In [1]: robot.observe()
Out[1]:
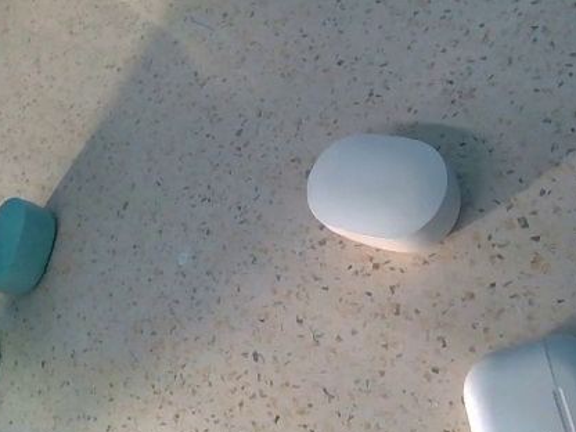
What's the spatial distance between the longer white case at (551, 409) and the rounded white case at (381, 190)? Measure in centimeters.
about 9.2cm
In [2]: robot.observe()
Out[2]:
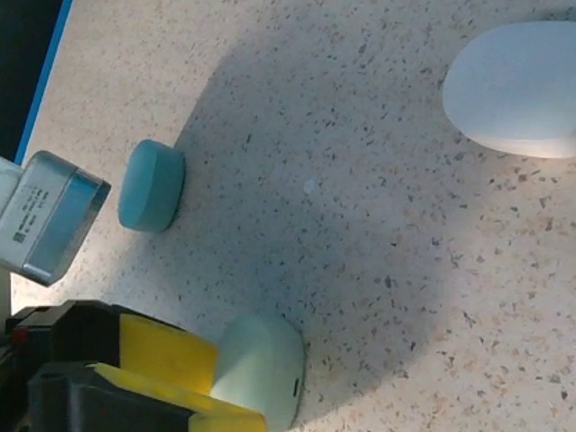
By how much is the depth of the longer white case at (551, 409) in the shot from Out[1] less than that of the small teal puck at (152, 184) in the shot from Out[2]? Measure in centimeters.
17.9cm
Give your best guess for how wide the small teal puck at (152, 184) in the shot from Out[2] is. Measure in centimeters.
about 4.1cm
